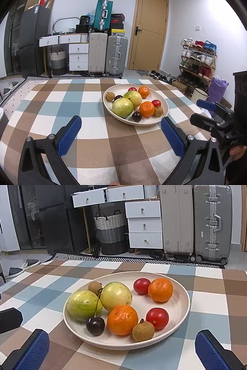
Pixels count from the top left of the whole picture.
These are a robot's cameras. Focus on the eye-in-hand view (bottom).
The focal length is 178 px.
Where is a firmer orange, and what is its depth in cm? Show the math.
Pixel: (122, 319)
Endpoints: (119, 335), (125, 304)
Size in pixels = √((125 − 119)² + (335 − 304)²) = 32 px
Actual size ≈ 4.3 cm
Distance from the camera = focal length × actual size / size in pixels = 178 × 4.3 / 32 = 23.9 cm
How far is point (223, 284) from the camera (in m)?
0.33
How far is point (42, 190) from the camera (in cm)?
185.3
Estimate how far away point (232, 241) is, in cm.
174.5
